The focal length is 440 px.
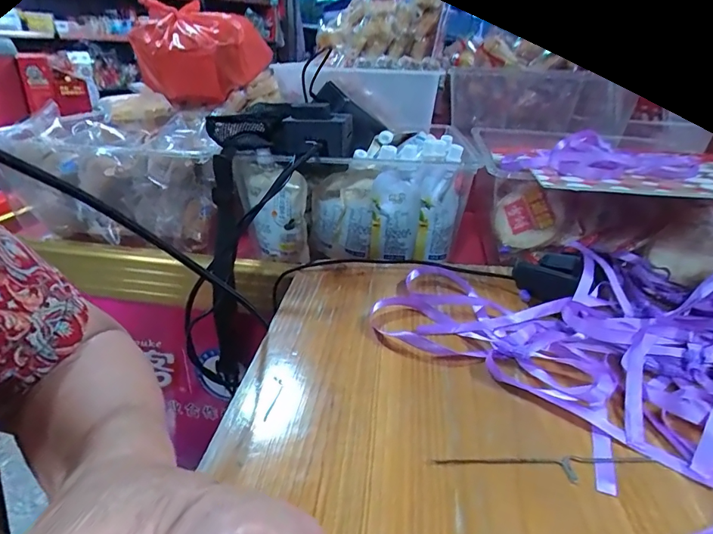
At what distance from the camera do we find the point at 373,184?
51.3cm

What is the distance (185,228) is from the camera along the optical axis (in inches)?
22.09

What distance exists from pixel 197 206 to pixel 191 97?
342mm

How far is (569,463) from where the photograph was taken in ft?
0.796

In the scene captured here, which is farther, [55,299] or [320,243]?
[320,243]

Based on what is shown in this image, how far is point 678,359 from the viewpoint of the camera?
0.315 meters

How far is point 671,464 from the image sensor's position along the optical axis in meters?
0.242

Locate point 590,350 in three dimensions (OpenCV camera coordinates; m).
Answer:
(0.177, 0.063, 0.328)

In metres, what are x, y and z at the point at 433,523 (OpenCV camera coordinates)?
(0.038, 0.124, 0.215)

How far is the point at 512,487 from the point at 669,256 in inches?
15.72

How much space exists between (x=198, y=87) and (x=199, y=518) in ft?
2.648

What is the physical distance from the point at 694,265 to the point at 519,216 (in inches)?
8.11

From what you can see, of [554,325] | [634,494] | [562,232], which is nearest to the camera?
[634,494]

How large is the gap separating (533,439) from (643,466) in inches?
2.31

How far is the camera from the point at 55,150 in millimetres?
555

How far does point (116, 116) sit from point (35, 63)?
182.5cm

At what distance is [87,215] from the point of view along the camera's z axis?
23.05 inches

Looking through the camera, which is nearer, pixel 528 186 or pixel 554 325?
pixel 554 325

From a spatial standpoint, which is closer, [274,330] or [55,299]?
[55,299]

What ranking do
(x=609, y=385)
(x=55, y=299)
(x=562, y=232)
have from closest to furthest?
(x=55, y=299) → (x=609, y=385) → (x=562, y=232)

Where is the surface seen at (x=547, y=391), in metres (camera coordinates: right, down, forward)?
(0.127, 0.082, 0.290)

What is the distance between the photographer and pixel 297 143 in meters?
0.508

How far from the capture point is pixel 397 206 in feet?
1.711
